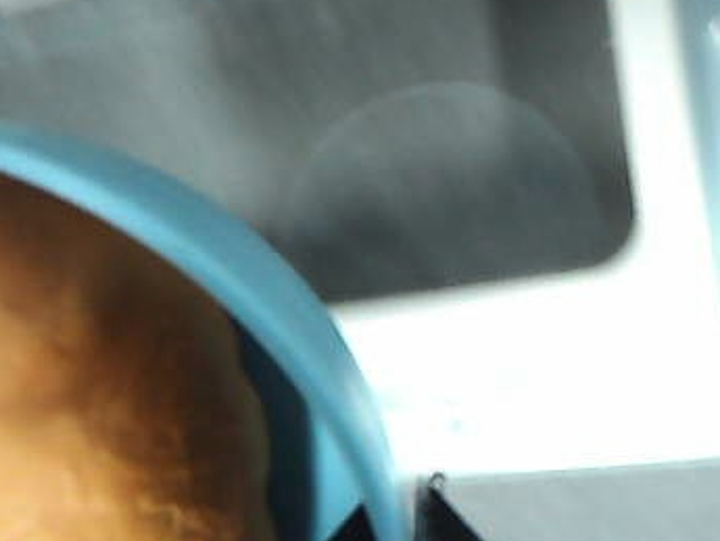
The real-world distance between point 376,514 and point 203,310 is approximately 0.04 m.
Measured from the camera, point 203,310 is 0.13 m away.
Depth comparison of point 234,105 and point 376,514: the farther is point 234,105.
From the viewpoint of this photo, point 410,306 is 0.23 m away.
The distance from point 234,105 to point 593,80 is 0.10 m.
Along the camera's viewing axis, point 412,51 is 0.25 m out.
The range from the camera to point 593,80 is 0.24 m.
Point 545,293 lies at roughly 0.21 m from the camera.
